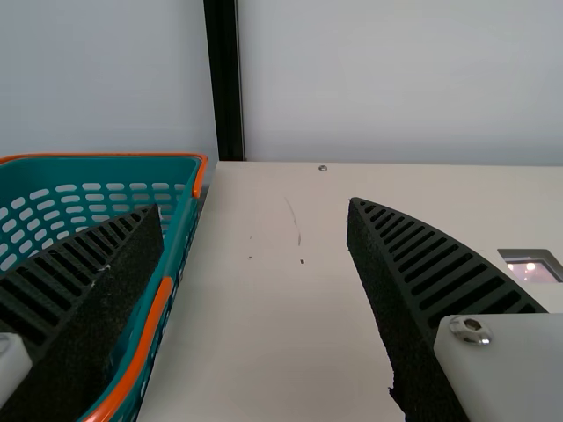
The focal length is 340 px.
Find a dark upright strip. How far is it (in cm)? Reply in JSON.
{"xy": [225, 89], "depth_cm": 50.5}
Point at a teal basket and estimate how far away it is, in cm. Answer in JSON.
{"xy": [148, 330], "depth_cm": 25.0}
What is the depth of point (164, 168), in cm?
49.5
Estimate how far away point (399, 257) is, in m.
0.10
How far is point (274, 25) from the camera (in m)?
0.48
